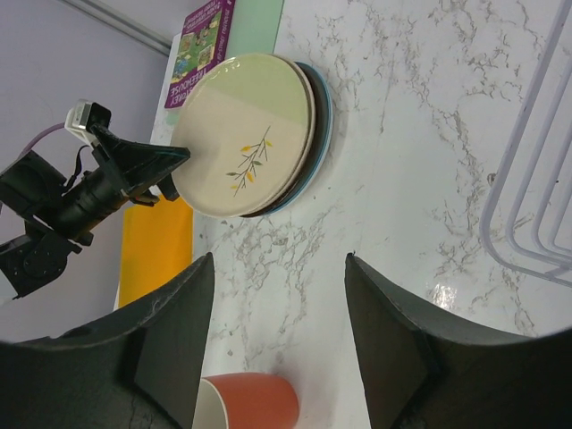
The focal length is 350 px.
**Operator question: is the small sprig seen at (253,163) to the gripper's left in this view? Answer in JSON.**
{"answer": true}

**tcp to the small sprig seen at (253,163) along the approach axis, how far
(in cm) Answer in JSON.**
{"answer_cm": 24.4}

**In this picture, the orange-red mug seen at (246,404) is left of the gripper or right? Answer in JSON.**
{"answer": "left"}

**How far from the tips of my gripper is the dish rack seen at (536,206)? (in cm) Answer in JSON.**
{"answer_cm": 21.7}

